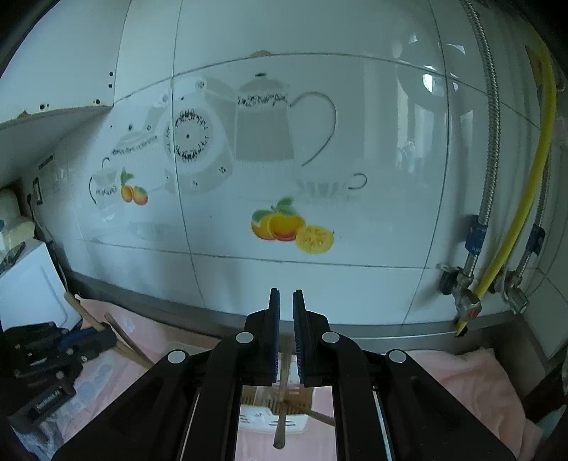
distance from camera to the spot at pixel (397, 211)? 22.6 centimeters.
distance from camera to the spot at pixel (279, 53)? It's roughly 16.9 centimeters from the lens.
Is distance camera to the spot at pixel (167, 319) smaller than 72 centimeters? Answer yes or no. Yes
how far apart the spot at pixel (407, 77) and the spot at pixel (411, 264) Just about 23.1 centimeters.
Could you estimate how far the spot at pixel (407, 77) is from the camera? About 15.7 centimeters.
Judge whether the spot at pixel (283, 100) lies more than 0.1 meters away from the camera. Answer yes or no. Yes
